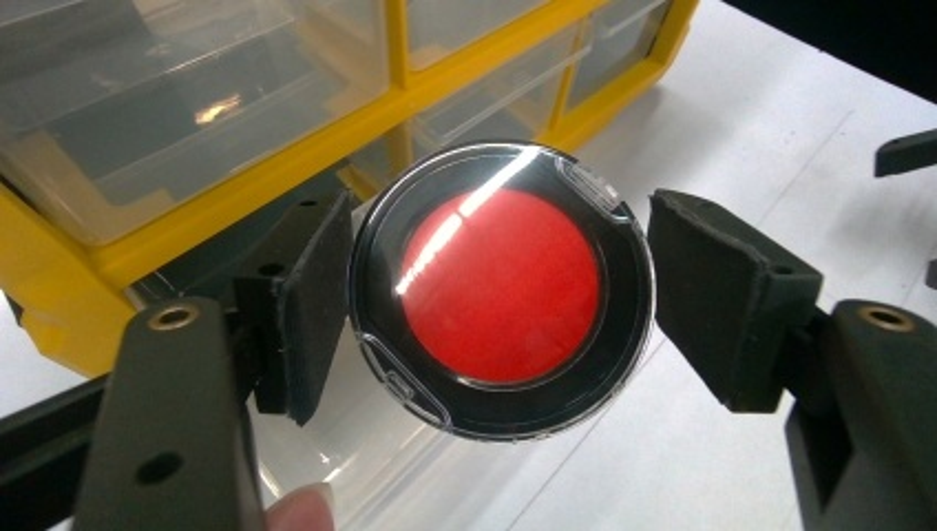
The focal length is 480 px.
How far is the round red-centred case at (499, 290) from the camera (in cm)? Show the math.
True size ≈ 5.5 cm
Edges: (350, 290), (653, 290)
Size in the image = 653 − 350 = 303 px
Distance = focal length × true size / size in the image = 480 × 5.5 / 303 = 8.7 cm
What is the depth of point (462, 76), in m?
0.201
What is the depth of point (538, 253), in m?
0.089
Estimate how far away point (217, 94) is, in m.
0.139
